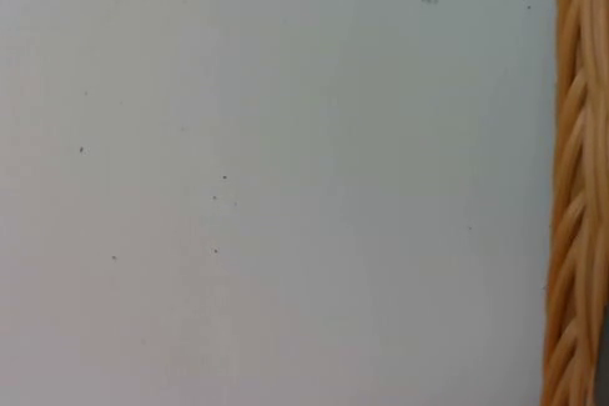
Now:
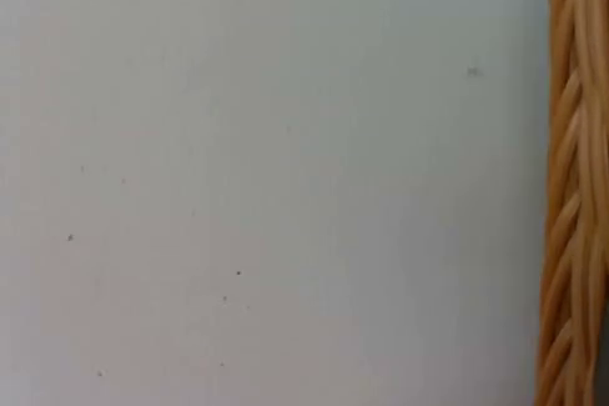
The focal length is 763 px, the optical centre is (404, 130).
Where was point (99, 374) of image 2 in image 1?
[110, 259]
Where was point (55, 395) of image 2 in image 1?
[74, 276]
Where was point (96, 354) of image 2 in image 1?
[106, 243]
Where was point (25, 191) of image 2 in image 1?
[34, 113]
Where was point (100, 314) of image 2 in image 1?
[106, 211]
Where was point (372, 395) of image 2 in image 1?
[351, 276]
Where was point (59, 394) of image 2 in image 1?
[77, 275]
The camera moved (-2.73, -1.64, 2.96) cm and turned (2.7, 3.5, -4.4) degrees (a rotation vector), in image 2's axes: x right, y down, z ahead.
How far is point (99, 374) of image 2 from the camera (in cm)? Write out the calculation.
Same point in image 1: (110, 259)
Lens distortion: small
Corrected for the turn = (110, 259) rotated by (-2.7, -3.5, 4.4) degrees = (41, 275)
Shift in y = 275 − 374 = -99 px
Pixels from centre = 275 − 130 = 145 px
Depth = (focal length × move down − pixels from centre × move ahead) / shift = (763 × (-1.64) − 145 × 2.96) / (-99) = (-1251.32 − 429.2) / (-99) = -1680.52 / (-99) = 17.0 cm
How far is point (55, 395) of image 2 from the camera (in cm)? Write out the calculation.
Same point in image 1: (74, 276)
Lens distortion: small
Corrected for the turn = (74, 276) rotated by (-2.7, -3.5, 4.4) degrees = (1, 290)
Shift in y = 290 − 395 = -105 px
Pixels from centre = 290 − 130 = 160 px
Depth = (focal length × move down − pixels from centre × move ahead) / shift = (763 × (-1.64) − 160 × 2.96) / (-105) = (-1251.32 − 473.6) / (-105) = -1724.92 / (-105) = 16.4 cm
